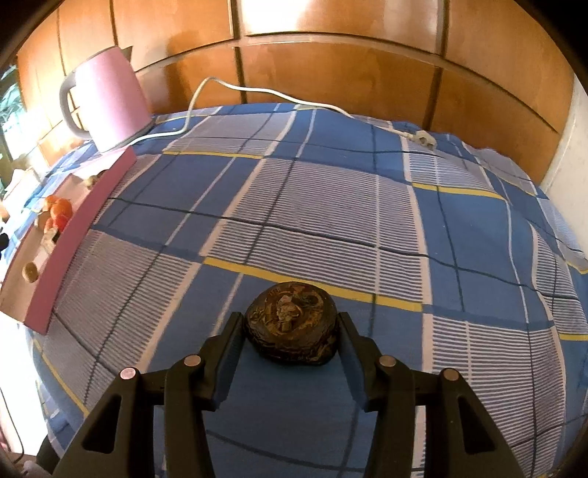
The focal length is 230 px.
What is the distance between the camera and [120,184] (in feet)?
0.799

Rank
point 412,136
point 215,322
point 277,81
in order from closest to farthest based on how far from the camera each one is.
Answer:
1. point 215,322
2. point 412,136
3. point 277,81

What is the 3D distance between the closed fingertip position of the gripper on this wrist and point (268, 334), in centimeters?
3.2

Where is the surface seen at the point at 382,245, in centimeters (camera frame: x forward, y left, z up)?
(17.3, -7.5, 0.9)

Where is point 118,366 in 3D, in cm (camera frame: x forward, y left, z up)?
(10.8, 11.6, -7.5)

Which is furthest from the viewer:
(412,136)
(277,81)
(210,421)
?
(277,81)

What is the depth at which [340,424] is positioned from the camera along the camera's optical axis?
9.5cm

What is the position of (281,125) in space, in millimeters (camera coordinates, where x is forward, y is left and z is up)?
(315, 13, 208)

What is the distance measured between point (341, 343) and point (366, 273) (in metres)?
0.074

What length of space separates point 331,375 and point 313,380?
0.035 ft

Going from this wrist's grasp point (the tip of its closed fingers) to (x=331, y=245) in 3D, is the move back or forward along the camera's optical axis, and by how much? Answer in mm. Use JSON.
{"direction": "forward", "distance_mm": 45}

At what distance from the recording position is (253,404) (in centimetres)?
10.4

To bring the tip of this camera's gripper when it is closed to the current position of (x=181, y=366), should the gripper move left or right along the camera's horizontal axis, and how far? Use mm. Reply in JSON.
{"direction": "left", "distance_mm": 39}

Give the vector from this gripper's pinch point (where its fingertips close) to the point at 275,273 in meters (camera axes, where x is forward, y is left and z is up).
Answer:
(0.030, 0.011, 0.025)

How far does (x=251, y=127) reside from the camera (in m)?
0.318

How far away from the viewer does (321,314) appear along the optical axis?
0.104 m

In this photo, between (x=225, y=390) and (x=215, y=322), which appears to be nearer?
(x=225, y=390)

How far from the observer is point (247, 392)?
108mm

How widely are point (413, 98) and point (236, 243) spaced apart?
1.400 ft

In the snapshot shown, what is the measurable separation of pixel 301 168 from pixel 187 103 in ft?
1.409

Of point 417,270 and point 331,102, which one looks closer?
point 417,270

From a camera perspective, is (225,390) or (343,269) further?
(343,269)

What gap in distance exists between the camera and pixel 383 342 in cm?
12.5

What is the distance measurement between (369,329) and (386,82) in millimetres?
429

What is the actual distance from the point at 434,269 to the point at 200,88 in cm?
42.1

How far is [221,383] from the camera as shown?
0.067 m

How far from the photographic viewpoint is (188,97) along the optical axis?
41.1cm
